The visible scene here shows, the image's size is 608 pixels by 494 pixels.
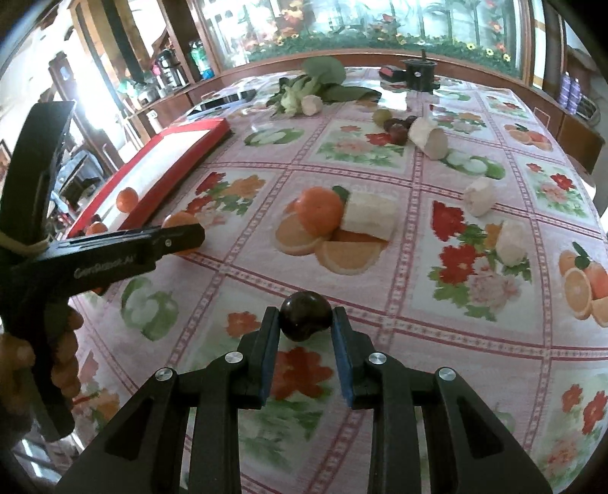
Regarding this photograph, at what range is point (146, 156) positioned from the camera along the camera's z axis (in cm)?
35.5

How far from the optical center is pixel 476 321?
0.11 m

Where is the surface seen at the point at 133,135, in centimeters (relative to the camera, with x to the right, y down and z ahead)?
(-157.6, -110.5, 155.7)

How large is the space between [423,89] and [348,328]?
450 mm

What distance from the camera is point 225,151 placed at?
28.3cm

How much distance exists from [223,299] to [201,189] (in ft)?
0.49

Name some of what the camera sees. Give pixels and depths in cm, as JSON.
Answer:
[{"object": "white root chunk", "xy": [370, 220], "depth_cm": 14.6}, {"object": "dark plum", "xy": [304, 316], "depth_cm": 11.1}, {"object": "tray", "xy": [178, 178], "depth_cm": 25.0}, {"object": "green fruit", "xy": [381, 115], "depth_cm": 23.6}]

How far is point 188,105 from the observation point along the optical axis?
3.895 feet

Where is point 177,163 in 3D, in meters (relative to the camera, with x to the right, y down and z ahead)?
(-0.152, -0.109, 0.239)

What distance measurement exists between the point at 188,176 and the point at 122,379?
0.25 meters

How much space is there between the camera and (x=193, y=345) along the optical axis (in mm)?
139

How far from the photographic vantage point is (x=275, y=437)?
3.85 inches

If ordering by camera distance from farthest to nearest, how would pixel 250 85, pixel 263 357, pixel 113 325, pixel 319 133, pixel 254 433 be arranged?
pixel 250 85 > pixel 319 133 > pixel 113 325 > pixel 254 433 > pixel 263 357

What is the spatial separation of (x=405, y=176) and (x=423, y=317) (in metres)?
0.13

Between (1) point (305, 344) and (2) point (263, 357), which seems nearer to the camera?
(2) point (263, 357)

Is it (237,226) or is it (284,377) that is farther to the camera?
(237,226)

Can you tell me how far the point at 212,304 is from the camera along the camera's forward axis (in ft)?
0.51

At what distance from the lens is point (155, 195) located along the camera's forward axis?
0.743ft
